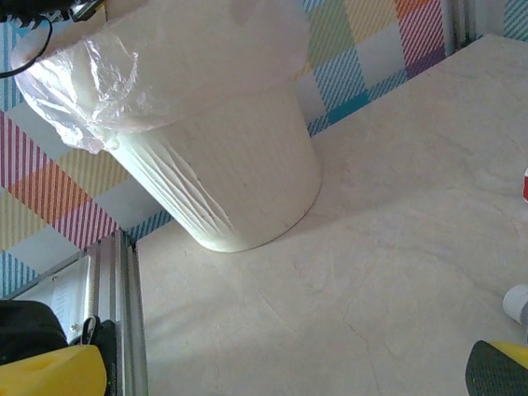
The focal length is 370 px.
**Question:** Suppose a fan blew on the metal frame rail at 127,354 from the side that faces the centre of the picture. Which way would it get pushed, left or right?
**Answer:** left

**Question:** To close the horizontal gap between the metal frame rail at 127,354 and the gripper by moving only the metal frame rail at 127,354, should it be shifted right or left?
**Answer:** right

